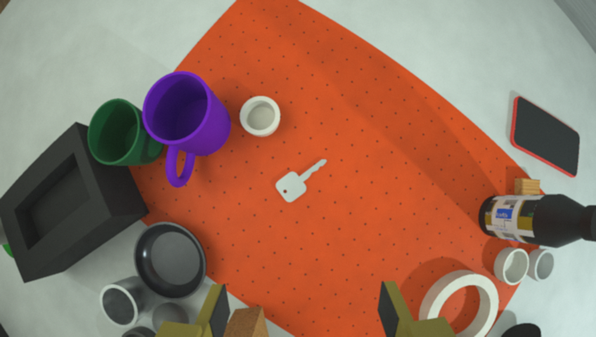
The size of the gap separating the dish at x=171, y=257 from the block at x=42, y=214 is 0.6 in.
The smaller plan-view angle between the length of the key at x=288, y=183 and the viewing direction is 52 deg.
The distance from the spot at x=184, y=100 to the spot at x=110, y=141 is 3.8 in.
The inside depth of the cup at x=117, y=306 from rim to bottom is 1.7 in.
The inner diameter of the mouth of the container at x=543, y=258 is 1.5 in.
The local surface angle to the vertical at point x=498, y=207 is 0 deg.
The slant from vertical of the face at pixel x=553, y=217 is 21 deg.
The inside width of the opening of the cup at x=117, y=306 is 1.7 in.
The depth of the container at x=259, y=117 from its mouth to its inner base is 0.7 in.
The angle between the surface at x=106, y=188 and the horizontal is 90 deg.
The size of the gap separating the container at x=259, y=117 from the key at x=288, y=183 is 1.8 in.
